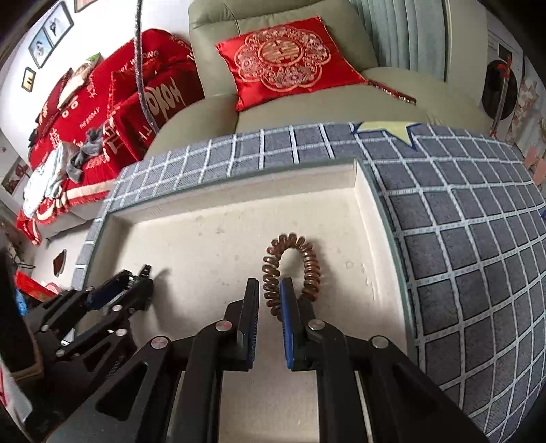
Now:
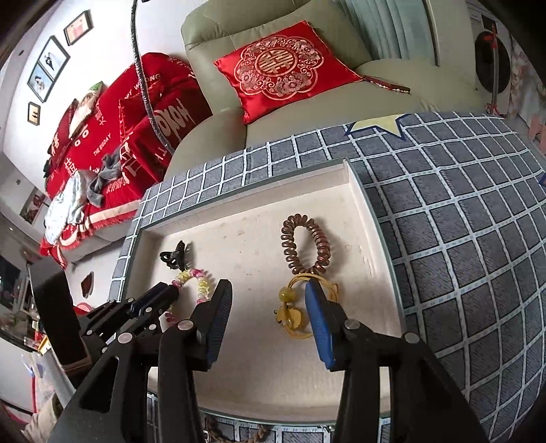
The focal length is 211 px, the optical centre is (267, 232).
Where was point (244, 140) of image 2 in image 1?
[234, 127]
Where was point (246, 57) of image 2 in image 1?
[250, 43]
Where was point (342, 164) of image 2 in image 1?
[350, 164]
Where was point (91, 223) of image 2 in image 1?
[68, 199]
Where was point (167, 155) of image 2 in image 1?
[151, 134]
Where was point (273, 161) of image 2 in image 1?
[266, 151]
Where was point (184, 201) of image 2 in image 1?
[159, 186]
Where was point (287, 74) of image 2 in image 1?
[290, 66]
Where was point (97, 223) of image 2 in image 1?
[74, 200]
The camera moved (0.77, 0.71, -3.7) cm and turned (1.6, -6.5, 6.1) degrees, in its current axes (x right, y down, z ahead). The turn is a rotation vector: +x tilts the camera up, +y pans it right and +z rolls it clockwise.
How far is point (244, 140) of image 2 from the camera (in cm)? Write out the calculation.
In image 1: (234, 127)
Lens distortion: too large to triangulate
Estimated depth ≈ 56.8 cm
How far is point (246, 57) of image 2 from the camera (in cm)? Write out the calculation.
In image 1: (250, 43)
Lens distortion: too large to triangulate
Estimated depth ≈ 55.4 cm
